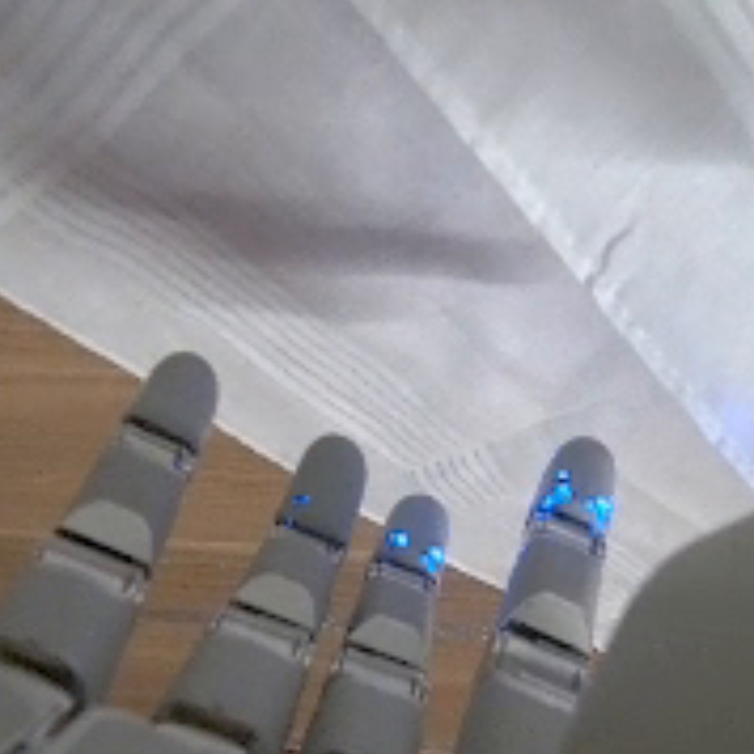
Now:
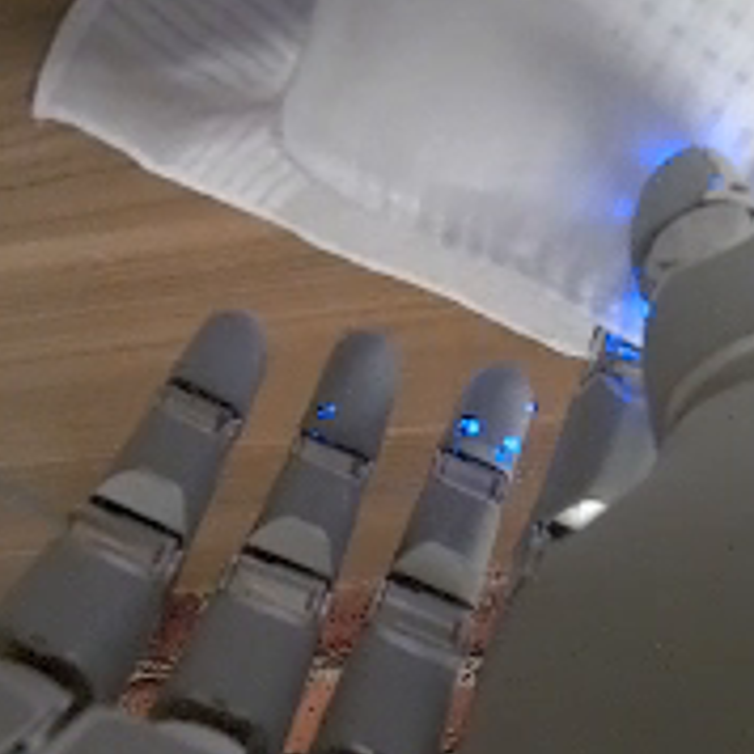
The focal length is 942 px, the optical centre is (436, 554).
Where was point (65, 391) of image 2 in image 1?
out of view
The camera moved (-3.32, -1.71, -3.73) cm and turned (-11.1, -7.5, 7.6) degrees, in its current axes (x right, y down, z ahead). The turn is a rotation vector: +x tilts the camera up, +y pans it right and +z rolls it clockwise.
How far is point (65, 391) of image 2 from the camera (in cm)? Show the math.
Same point in image 1: out of view, so can't triangulate
Estimated depth: about 36.9 cm
